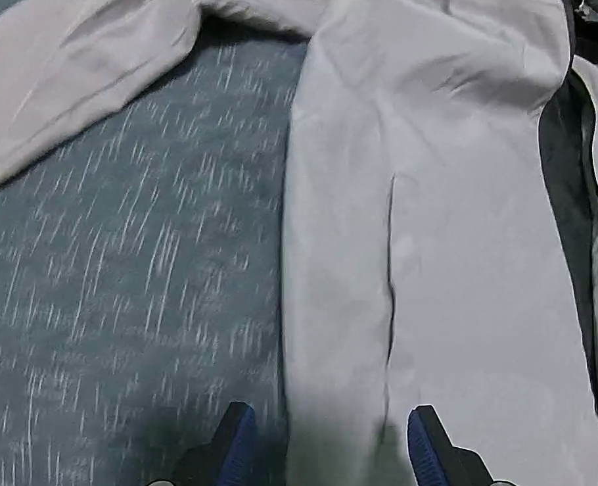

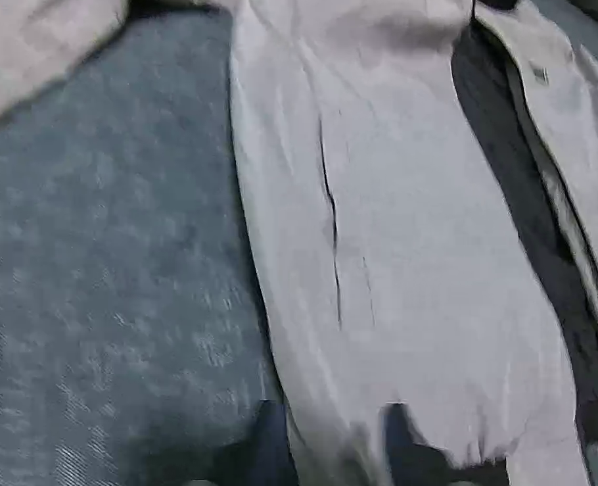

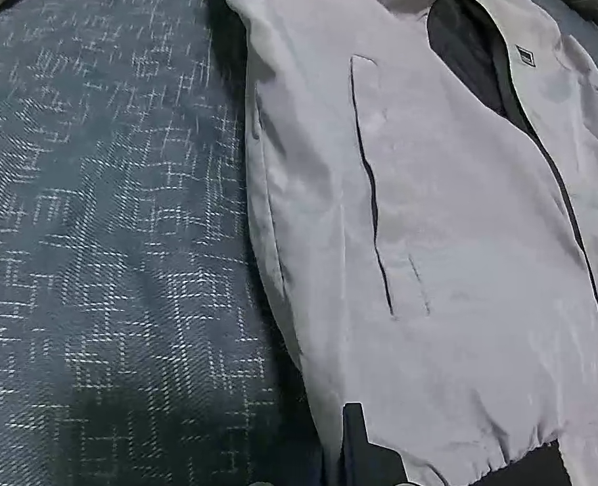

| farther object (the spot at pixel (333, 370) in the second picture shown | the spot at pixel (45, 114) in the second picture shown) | the spot at pixel (45, 114) in the second picture shown |
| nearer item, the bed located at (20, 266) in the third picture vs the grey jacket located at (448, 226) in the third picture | the bed |
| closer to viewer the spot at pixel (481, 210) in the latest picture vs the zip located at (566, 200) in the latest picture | the spot at pixel (481, 210) in the latest picture |
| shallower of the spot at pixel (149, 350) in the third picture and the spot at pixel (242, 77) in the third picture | the spot at pixel (149, 350) in the third picture |
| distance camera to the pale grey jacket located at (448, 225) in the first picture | 8.5 inches |
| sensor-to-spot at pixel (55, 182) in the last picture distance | 5.1 inches |
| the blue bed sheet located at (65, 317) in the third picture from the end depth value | 5.9 inches |
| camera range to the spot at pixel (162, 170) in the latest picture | 5.9 inches |
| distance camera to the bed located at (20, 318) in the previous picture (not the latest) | 6.1 inches |
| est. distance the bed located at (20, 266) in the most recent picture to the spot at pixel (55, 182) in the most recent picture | 1.4 inches |
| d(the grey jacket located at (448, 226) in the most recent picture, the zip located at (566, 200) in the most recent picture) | 6.0 inches |
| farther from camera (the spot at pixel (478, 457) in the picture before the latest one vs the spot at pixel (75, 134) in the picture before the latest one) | the spot at pixel (75, 134) in the picture before the latest one |
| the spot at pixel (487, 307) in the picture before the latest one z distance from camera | 8.6 inches |
